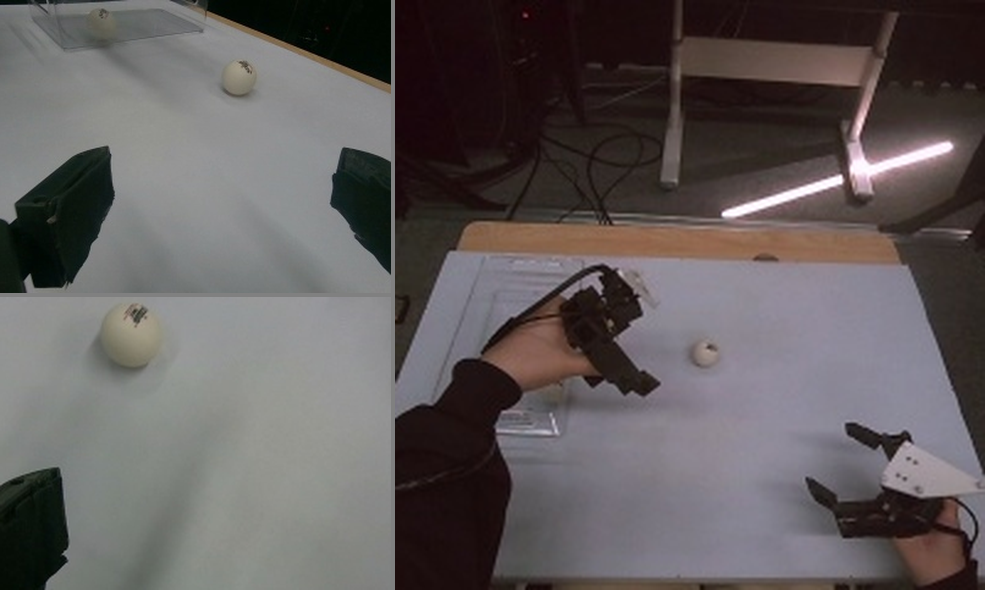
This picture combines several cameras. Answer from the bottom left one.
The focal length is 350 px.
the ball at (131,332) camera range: 8.3 inches
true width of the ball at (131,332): 1.6 inches
